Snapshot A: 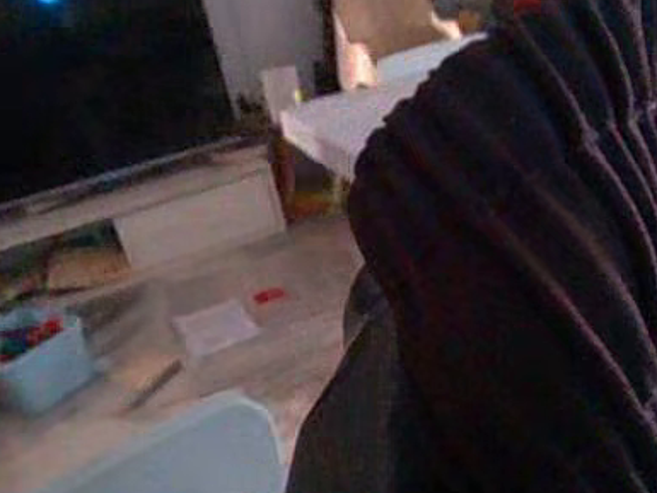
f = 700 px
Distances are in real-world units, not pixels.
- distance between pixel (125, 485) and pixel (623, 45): 19 inches
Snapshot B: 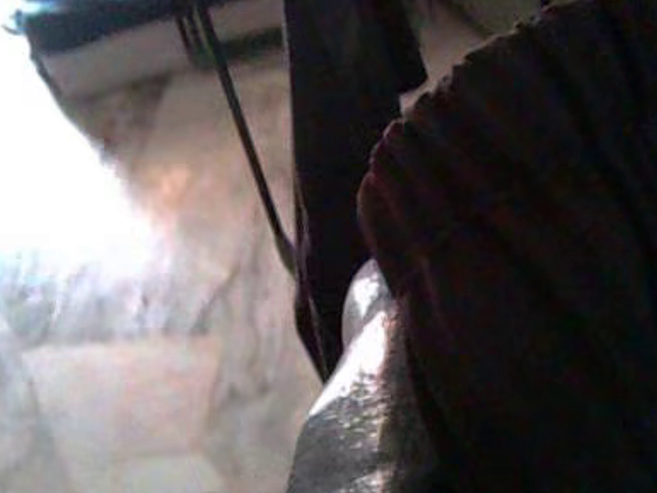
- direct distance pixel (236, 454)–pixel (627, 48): 37 inches
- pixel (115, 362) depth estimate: 43 inches
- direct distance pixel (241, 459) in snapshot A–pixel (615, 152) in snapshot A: 19 inches
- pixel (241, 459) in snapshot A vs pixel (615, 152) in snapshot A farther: pixel (241, 459) in snapshot A
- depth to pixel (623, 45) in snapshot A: 3 inches
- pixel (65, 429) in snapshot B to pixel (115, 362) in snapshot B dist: 5 inches
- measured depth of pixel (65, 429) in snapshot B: 40 inches
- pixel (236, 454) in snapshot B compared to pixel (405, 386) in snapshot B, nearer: pixel (405, 386) in snapshot B
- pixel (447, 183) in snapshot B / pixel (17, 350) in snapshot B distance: 48 inches
